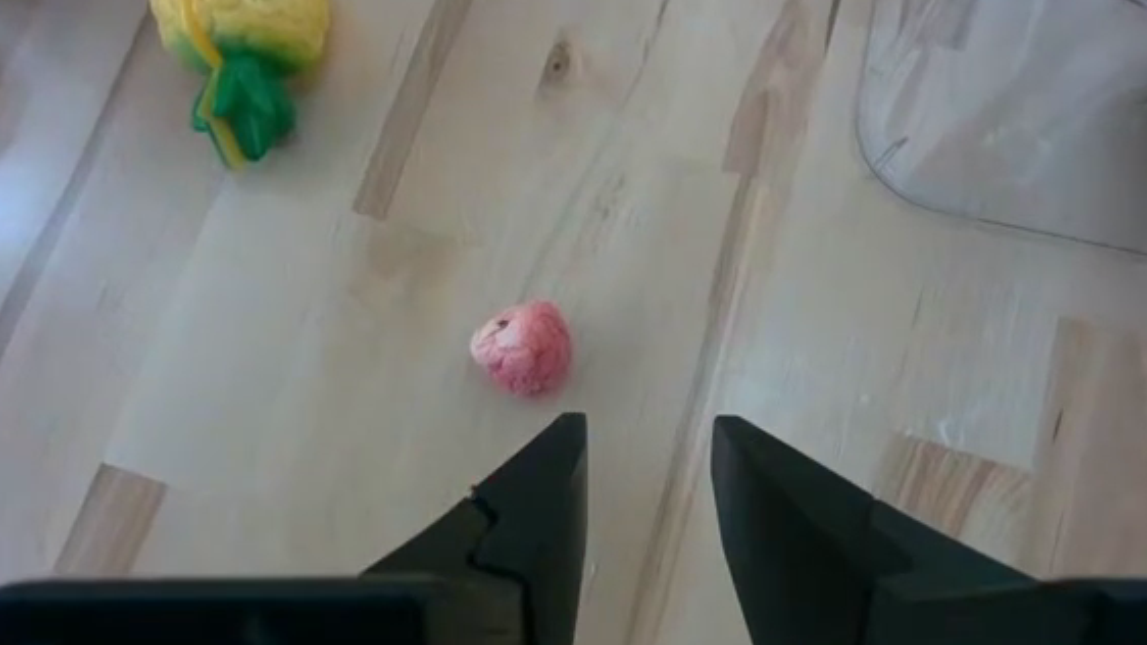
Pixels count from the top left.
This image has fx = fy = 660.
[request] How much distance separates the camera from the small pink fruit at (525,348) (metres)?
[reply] Approximately 0.181 metres.
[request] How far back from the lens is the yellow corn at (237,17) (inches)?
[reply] Close to 7.2 inches.
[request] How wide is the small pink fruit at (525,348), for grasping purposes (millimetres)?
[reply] About 26 millimetres across.
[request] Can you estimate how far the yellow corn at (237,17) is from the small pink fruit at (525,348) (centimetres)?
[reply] It's about 12.3 centimetres.
